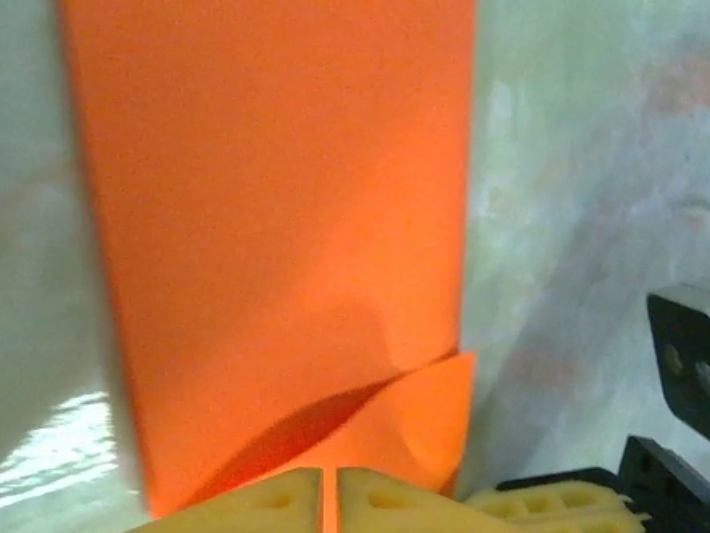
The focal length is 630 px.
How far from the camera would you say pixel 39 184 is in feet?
0.292

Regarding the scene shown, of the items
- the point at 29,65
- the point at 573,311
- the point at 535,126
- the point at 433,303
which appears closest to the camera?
the point at 29,65

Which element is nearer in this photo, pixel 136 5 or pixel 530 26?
pixel 136 5

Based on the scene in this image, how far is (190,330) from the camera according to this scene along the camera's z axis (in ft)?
0.374

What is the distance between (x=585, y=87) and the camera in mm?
213

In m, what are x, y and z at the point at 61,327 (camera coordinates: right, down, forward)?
(-0.045, 0.009, 0.096)

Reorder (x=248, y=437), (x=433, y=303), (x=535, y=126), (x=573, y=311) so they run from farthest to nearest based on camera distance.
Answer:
(x=573, y=311) > (x=535, y=126) > (x=433, y=303) > (x=248, y=437)

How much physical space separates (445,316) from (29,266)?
0.113 metres

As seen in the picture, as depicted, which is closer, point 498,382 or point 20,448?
point 20,448

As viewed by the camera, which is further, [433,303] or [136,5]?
[433,303]

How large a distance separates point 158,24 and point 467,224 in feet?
0.340

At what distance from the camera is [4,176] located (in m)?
0.085

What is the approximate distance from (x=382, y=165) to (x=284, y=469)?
71 mm

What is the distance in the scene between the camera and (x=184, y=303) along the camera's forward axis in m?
0.111

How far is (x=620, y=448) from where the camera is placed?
1.066 feet

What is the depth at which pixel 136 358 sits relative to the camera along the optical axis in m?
0.106

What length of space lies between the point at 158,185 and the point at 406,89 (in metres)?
0.067

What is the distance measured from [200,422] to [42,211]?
51mm

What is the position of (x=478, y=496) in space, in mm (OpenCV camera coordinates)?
(40, 75, 207)

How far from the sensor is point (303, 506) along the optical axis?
0.252 ft

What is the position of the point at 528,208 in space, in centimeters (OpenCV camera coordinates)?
(5.4, -1.8, 20.1)

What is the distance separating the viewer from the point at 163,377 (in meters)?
0.111

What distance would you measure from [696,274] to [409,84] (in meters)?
0.291
